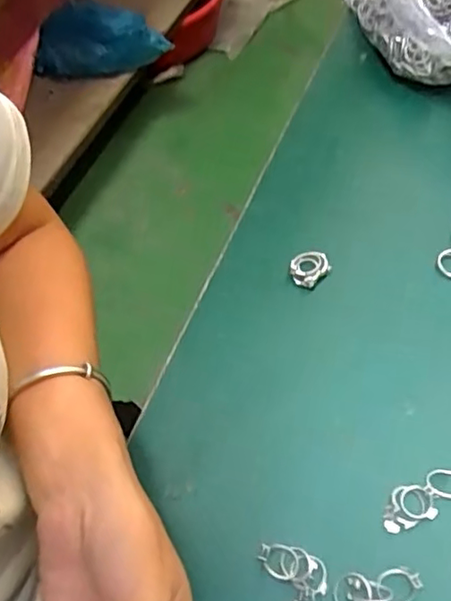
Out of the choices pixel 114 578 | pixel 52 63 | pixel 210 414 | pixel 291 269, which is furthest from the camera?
pixel 52 63

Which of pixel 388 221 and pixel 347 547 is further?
pixel 388 221

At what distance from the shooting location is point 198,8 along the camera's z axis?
1.351 meters

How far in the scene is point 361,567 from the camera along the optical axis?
1.066 feet

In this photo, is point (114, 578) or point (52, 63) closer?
point (114, 578)

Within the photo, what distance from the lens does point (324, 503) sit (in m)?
0.345

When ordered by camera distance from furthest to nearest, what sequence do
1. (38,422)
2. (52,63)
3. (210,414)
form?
(52,63), (210,414), (38,422)

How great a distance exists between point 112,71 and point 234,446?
1.074m

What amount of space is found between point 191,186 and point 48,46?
429 millimetres

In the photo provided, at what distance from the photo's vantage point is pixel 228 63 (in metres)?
1.653

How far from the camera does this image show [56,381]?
320 millimetres

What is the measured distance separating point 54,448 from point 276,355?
0.157 m

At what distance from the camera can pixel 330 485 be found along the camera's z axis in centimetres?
35.0

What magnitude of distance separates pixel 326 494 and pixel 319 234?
0.184 meters

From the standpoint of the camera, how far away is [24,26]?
130.0 centimetres

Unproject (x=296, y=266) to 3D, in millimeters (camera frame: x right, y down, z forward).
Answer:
(50, -24, 414)

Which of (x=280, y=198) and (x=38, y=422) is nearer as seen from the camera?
(x=38, y=422)

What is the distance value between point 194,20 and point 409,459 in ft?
4.190

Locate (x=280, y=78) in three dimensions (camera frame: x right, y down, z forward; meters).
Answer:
(0.152, -0.610, 1.618)

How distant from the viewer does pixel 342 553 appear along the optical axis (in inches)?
12.96

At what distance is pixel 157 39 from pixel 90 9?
0.145 metres

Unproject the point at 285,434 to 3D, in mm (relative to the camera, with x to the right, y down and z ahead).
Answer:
(37, 83, 368)

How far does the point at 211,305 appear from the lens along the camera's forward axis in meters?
0.410
